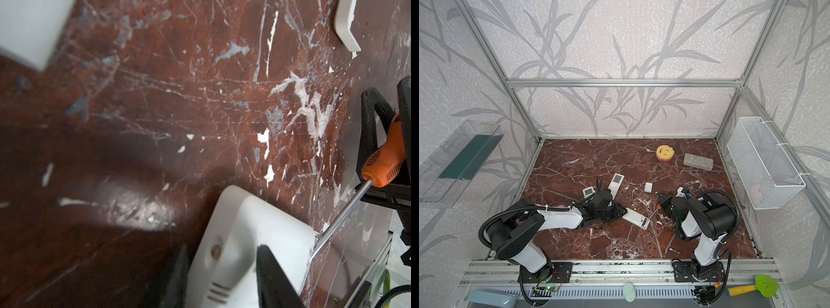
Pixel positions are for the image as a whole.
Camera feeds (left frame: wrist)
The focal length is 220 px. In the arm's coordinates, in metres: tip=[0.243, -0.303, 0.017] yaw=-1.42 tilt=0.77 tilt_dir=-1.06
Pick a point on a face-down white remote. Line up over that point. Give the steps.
Face-down white remote: pixel (255, 225)
Spot straight below the gripper: (218, 260)
Gap right in the picture ≈ 0.017 m
Gap up in the picture ≈ 0.012 m
Picture right, in the arm's axes = (cos(yaw), sin(yaw)) = (cos(-1.42), sin(-1.42)) = (0.150, -0.989)
Picture up, in the arm's axes = (-sin(yaw), cos(yaw)) = (0.989, 0.150)
Move = gap right × picture right + gap up × picture up = 0.017 × (0.150, -0.989) + 0.012 × (0.989, 0.150) = (0.014, -0.015) m
Target = tip + move = (0.243, -0.303) + (0.014, -0.015) = (0.257, -0.318) m
Length of the move = √(0.014² + (-0.015)²) = 0.021 m
Lined up to begin with (within 0.02 m)? 0.021 ≥ 0.02, so no
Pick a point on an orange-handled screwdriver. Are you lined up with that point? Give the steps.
Orange-handled screwdriver: pixel (385, 157)
Spot straight below the gripper: (218, 260)
Gap right in the picture ≈ 0.183 m
Gap up in the picture ≈ 0.006 m
Picture right, in the arm's axes = (cos(yaw), sin(yaw)) = (cos(-1.42), sin(-1.42)) = (0.150, -0.989)
Picture up, in the arm's axes = (-sin(yaw), cos(yaw)) = (0.989, 0.150)
Move = gap right × picture right + gap up × picture up = 0.183 × (0.150, -0.989) + 0.006 × (0.989, 0.150) = (0.033, -0.180) m
Target = tip + move = (0.243, -0.303) + (0.033, -0.180) = (0.276, -0.483) m
Length of the move = √(0.033² + (-0.180)²) = 0.183 m
Lined up (within 0.02 m)? 0.183 ≥ 0.02, so no
